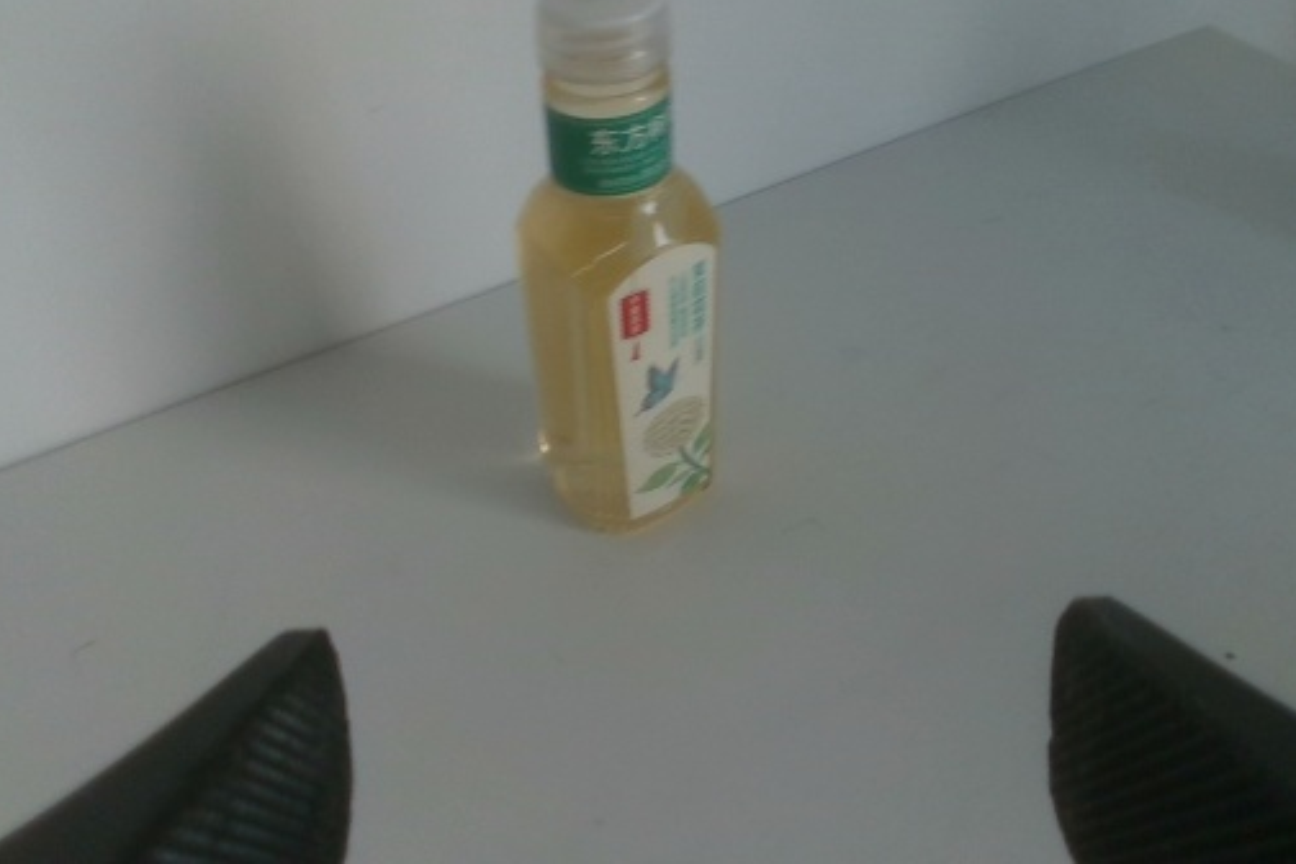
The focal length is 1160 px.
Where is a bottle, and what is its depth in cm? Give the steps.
Location: (615, 225)
Edges: (519, 255), (714, 242)
Span in the image = sqrt((714 - 519)^2 + (255 - 242)^2) = 195 px
Real span ≈ 6.6 cm
Distance = focal length * real span / span in the image = 1160 * 6.6 / 195 = 39.3 cm
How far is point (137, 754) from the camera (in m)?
0.09
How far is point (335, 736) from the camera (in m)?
0.11
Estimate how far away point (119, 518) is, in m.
0.48
